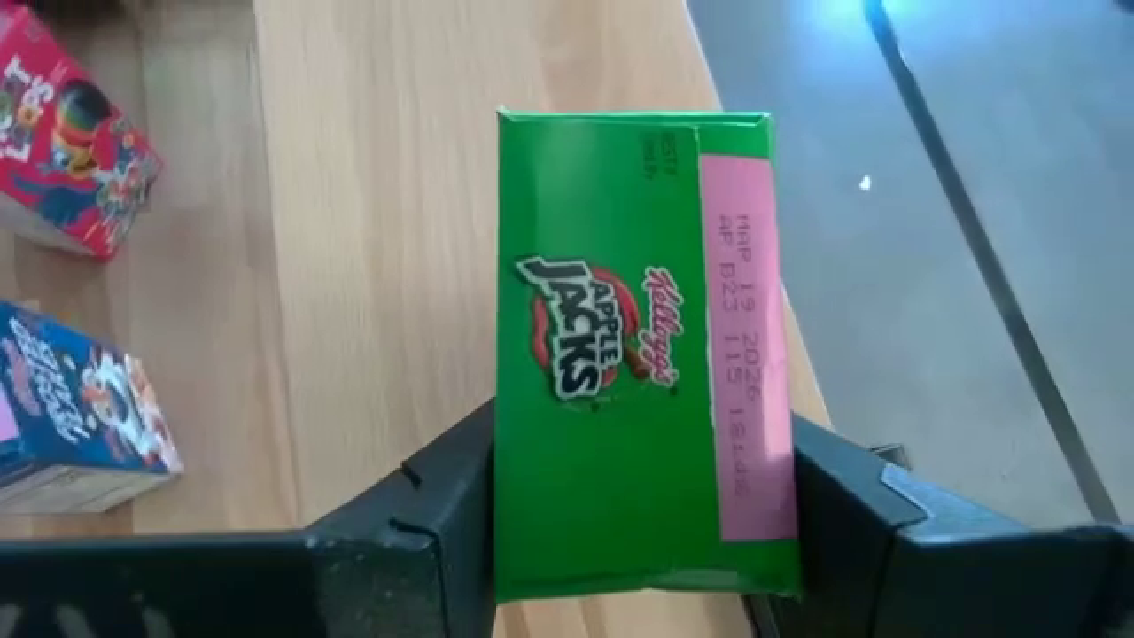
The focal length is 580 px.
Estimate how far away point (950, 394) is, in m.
1.39
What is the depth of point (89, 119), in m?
0.29
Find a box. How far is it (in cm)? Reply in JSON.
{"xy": [89, 452], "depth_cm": 23.3}
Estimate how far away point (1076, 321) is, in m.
1.53
